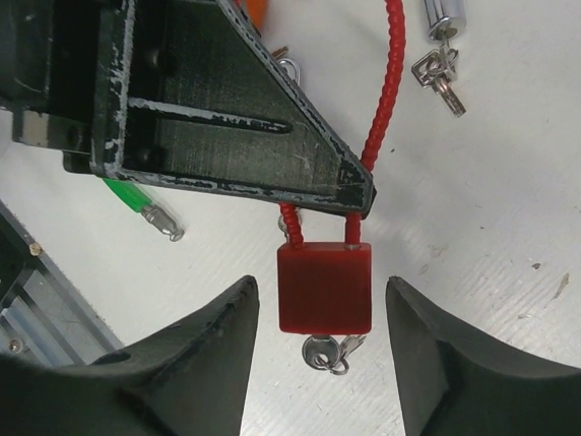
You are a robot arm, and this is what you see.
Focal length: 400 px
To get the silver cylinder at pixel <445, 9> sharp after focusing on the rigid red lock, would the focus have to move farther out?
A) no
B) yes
B) yes
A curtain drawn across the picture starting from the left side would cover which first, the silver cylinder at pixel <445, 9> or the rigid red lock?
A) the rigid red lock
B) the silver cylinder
A) the rigid red lock
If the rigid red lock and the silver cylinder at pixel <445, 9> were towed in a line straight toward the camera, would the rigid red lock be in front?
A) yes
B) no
A) yes
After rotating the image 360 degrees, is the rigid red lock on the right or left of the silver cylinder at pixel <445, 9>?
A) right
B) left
B) left
